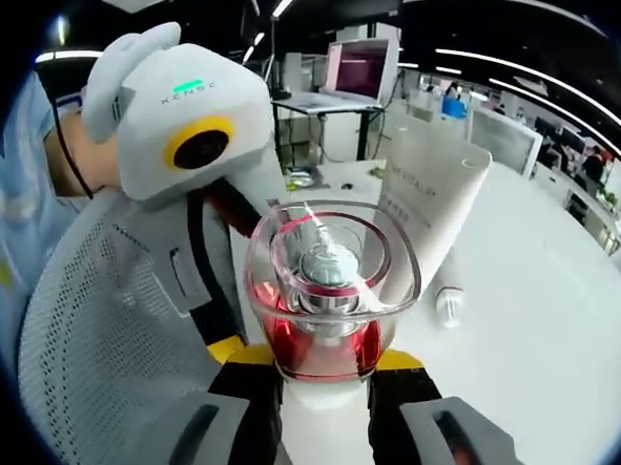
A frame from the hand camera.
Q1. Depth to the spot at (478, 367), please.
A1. Around 14.5 cm.

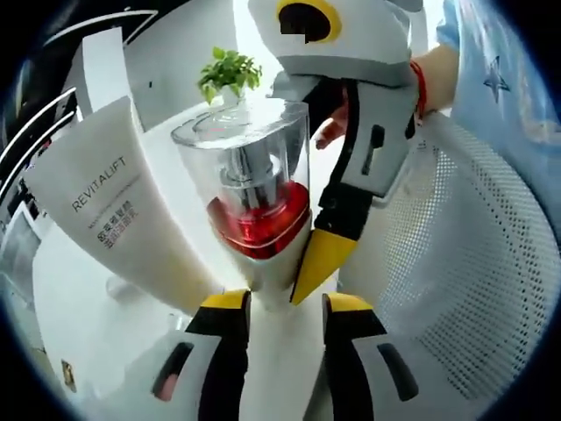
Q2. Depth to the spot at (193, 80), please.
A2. Around 206.7 cm.

